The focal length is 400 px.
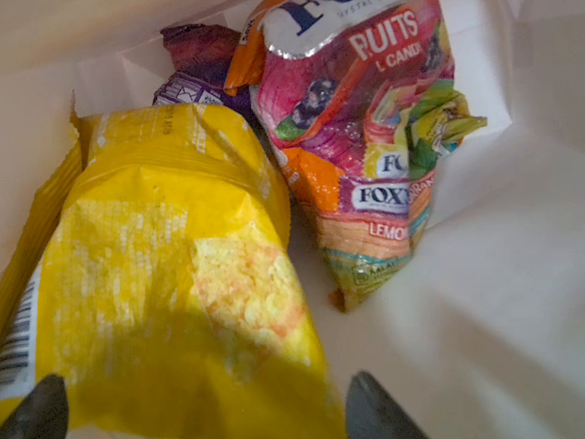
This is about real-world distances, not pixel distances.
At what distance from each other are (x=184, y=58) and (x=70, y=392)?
0.500 ft

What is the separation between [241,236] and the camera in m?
0.128

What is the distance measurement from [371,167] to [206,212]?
0.254 ft

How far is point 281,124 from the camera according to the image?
0.553ft

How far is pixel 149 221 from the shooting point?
127 mm

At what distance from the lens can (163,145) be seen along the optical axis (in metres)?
0.140

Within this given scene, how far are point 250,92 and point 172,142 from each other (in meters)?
0.050

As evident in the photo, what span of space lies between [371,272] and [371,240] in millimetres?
16

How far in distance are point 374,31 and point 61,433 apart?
15.9 centimetres

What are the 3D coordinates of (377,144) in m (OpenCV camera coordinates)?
(0.033, -0.029, 0.172)

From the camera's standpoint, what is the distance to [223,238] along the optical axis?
0.128 m

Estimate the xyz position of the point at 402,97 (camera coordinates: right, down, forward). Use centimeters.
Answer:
(4.3, -4.7, 17.2)

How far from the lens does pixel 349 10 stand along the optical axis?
0.157 metres

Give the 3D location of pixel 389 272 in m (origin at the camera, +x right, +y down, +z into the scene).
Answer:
(0.040, 0.020, 0.195)

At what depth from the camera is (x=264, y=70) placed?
0.540 ft

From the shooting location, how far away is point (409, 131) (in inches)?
6.96

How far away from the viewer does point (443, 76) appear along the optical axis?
18.3 cm
